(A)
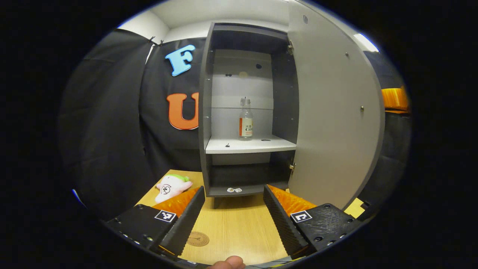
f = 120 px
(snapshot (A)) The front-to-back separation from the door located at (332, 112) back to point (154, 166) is 531 mm.
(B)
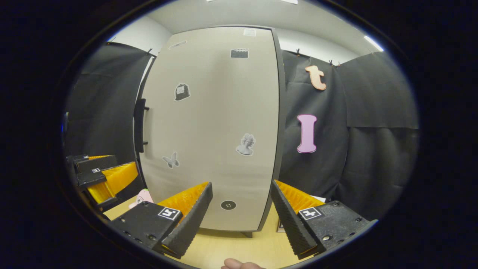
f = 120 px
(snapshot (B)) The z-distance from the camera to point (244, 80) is 209 mm.
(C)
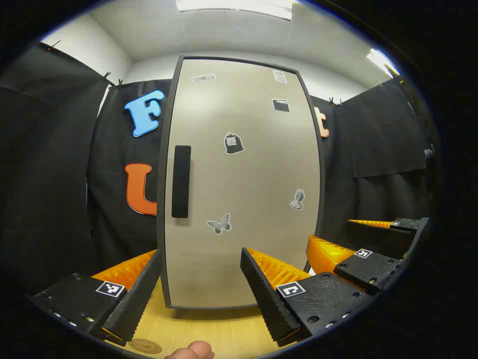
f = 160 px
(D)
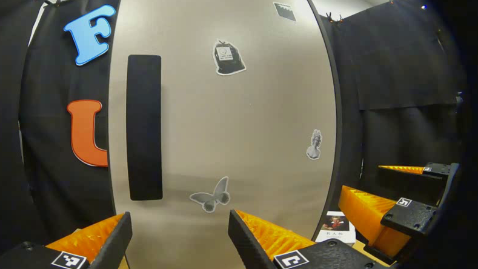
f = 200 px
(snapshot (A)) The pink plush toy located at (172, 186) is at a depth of 451 mm.
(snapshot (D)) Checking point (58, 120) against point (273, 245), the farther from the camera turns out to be point (58, 120).
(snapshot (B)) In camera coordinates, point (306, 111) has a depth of 781 mm.
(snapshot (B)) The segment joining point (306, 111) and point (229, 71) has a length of 778 mm.
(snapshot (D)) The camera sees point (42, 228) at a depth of 417 mm.
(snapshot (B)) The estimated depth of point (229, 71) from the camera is 207 mm.
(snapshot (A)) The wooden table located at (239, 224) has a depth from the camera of 335 mm.
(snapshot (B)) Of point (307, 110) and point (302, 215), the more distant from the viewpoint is point (307, 110).
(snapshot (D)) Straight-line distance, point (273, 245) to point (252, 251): 13 mm.
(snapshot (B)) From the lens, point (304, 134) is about 762 mm away.
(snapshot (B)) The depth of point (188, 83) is 208 mm.
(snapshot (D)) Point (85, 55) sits 528 mm from the camera.
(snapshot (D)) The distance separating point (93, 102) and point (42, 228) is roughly 720 mm.
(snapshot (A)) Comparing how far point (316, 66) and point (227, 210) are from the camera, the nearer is point (316, 66).
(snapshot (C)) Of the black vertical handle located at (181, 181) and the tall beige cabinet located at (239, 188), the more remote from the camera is the tall beige cabinet.
